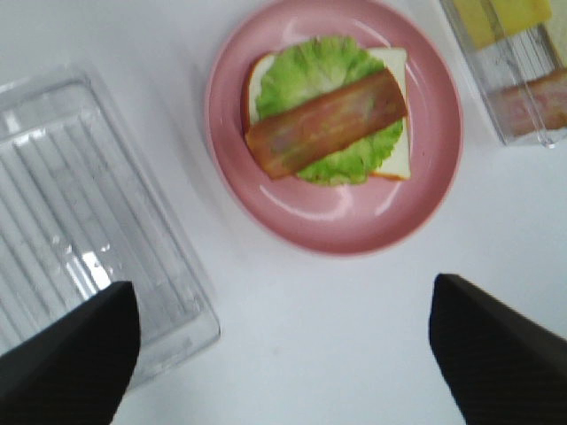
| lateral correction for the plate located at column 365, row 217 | Right |
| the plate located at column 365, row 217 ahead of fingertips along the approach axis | 8.8 inches |
